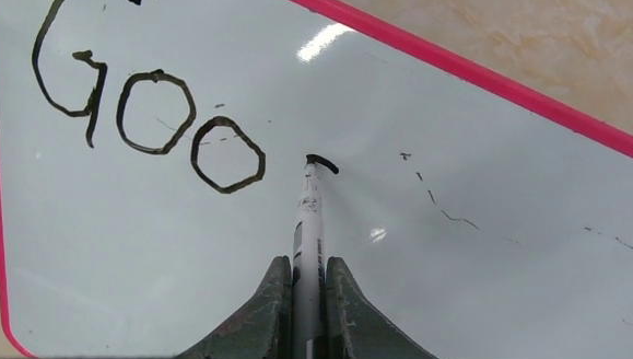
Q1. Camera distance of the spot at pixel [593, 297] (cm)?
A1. In camera coordinates, the spot at pixel [593, 297] has a depth of 19.0 centimeters.

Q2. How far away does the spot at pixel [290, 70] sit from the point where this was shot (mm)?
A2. The distance between the lens and the spot at pixel [290, 70] is 175 millimeters.

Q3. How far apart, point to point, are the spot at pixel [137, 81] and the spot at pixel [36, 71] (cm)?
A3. The distance separating the spot at pixel [137, 81] and the spot at pixel [36, 71] is roughly 4.7 centimeters.

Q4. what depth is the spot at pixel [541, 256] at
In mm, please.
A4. From the lens, the spot at pixel [541, 256] is about 187 millimeters away.

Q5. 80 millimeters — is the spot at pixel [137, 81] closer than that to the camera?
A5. no

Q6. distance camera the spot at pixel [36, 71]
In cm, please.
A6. Measured from the camera, the spot at pixel [36, 71] is 20.0 centimeters away.

